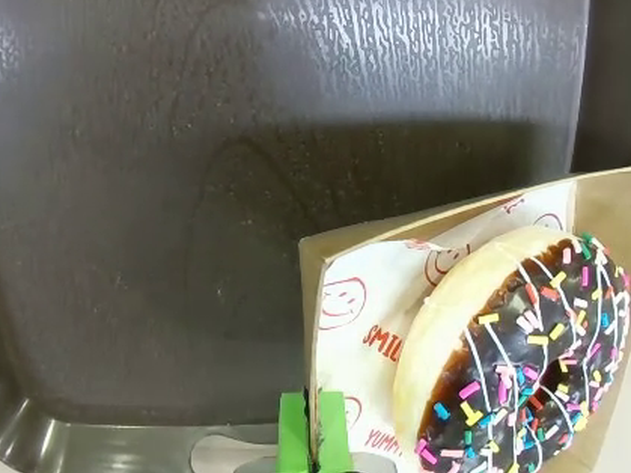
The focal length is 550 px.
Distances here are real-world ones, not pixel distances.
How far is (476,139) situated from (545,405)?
0.343ft

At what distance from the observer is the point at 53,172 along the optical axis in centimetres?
19.6

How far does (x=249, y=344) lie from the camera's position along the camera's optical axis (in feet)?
0.776

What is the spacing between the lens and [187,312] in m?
0.227

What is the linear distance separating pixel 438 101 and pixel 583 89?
63mm

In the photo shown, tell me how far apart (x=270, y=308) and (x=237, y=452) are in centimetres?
8.5

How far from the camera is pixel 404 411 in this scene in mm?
154

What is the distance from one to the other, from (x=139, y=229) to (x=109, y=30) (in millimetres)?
78

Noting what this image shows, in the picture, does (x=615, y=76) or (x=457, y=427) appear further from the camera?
(x=615, y=76)

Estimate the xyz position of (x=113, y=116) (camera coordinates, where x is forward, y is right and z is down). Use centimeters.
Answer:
(19.0, -7.5, -4.5)

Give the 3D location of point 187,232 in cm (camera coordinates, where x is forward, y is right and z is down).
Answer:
(21.2, -5.1, -0.2)

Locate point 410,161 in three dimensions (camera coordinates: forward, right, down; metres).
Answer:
(0.208, 0.037, -0.029)

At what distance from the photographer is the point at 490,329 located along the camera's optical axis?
0.144m

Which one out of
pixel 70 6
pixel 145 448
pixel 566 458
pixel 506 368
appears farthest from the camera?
pixel 145 448

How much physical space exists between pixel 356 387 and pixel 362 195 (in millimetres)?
83

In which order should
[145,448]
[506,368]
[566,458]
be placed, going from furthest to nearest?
[145,448], [566,458], [506,368]

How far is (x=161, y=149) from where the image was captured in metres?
0.197

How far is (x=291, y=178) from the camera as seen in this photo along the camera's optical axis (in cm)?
20.7

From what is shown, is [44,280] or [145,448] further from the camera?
[145,448]

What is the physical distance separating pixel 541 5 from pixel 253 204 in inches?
5.37

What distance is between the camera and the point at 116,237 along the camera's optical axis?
0.689 ft

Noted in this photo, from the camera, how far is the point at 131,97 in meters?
0.188
